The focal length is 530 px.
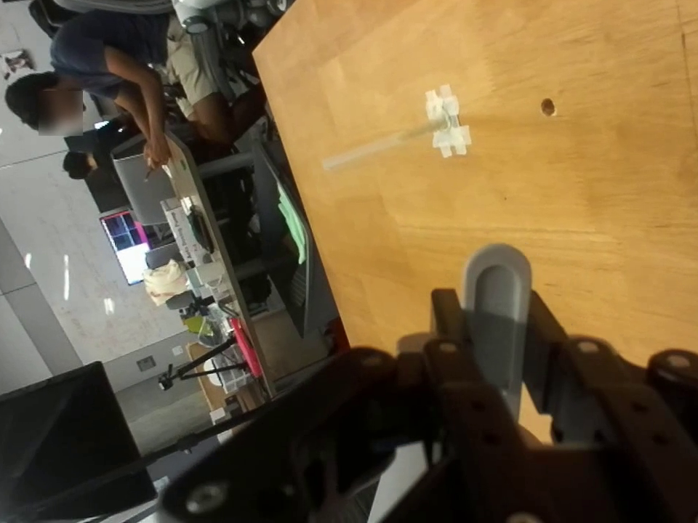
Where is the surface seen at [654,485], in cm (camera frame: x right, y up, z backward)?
(4.3, -3.2, -7.3)

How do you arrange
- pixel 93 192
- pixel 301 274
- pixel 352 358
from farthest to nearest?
1. pixel 93 192
2. pixel 301 274
3. pixel 352 358

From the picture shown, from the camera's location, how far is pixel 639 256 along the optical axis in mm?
255

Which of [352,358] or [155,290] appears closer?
[352,358]

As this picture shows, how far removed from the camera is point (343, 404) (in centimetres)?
10.5

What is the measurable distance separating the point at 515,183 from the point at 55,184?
15.676ft

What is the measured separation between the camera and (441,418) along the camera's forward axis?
9.6cm

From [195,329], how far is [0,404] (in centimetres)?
185.6

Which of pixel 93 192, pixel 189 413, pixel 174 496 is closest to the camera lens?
pixel 174 496

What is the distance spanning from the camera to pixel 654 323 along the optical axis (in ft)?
0.858

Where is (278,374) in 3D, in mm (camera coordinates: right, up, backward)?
(-393, -642, -3059)

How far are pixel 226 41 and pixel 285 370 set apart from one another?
176.8cm

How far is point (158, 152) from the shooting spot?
8.324ft

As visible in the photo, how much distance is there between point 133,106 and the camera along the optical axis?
254.5 cm

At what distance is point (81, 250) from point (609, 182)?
498.1 centimetres

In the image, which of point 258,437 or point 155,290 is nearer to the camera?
point 258,437

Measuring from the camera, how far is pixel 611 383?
106 millimetres

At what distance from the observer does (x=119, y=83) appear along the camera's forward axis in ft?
8.247

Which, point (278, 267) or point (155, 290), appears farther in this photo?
point (155, 290)

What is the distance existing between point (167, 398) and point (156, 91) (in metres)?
3.350

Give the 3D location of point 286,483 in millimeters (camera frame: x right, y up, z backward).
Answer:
(-10, -36, -87)

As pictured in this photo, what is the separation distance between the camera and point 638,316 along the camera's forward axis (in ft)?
0.886

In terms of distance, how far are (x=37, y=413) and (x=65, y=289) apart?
3.823 metres
